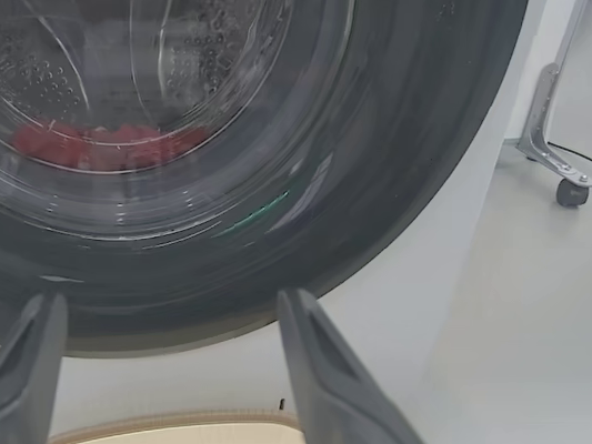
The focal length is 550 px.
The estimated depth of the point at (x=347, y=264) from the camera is 388 mm.
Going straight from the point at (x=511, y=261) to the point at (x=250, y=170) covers 675 mm.
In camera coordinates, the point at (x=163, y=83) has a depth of 379 mm.
